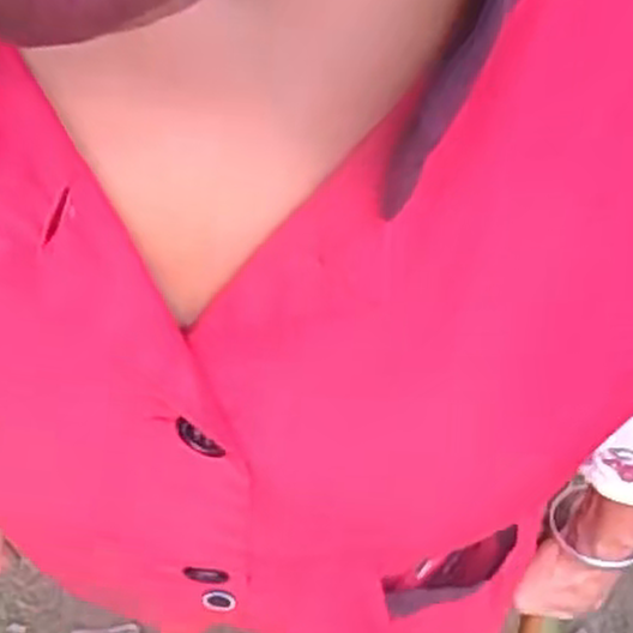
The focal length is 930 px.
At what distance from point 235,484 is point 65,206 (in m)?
0.111

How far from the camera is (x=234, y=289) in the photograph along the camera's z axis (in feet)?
0.741

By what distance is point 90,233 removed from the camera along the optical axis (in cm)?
20.9

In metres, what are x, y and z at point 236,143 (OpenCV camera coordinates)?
(-0.018, -0.038, 0.211)

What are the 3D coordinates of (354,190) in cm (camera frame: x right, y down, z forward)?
(0.8, -2.7, 20.7)

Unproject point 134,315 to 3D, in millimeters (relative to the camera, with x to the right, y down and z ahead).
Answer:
(-44, 0, 224)

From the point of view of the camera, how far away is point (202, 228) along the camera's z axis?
0.225m

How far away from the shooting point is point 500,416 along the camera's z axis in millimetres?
282

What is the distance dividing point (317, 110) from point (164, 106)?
33mm

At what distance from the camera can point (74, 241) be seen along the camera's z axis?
0.680ft

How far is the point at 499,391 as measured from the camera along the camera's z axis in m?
0.275

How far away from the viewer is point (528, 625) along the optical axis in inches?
24.87

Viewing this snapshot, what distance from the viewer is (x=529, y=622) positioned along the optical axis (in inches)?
24.88

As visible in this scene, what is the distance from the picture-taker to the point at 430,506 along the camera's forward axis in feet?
0.994
